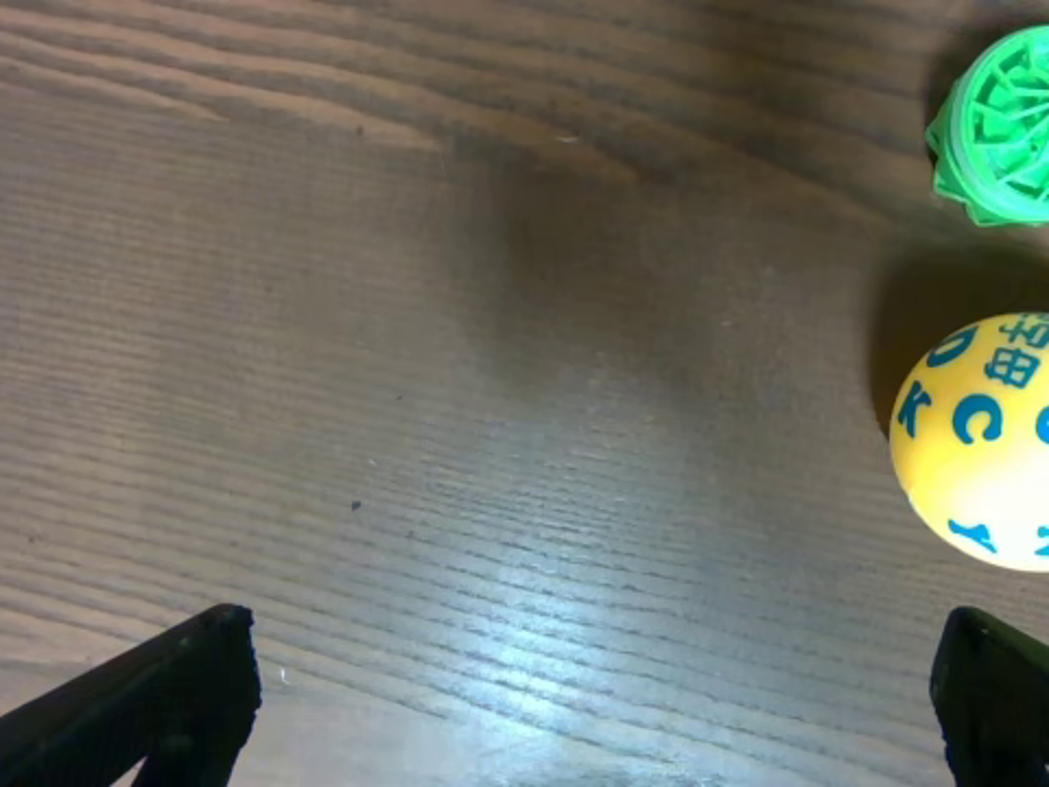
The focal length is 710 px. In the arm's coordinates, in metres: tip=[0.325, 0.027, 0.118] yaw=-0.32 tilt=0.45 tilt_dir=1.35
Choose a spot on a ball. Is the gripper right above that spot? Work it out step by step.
Ball: pixel (1039, 416)
Spot straight below the gripper: (599, 498)
Error right in the image ≈ 0.099 m
Error up in the image ≈ 0.031 m
Image right, in the arm's axes = (cos(yaw), sin(yaw)) = (cos(-0.32), sin(-0.32)) = (0.949, -0.315)
Image up, in the arm's axes = (-sin(yaw), cos(yaw)) = (0.315, 0.949)
Move = error right × image right + error up × image up = 0.099 × (0.949, -0.315) + 0.031 × (0.315, 0.949) = (0.104, -0.002) m
New position = tip + move = (0.325, 0.027) + (0.104, -0.002) = (0.429, 0.025) m
Distance to move = √(0.104² + (-0.002)²) = 0.104 m
Lined up (within 0.02 m)? 0.104 ≥ 0.02, so no
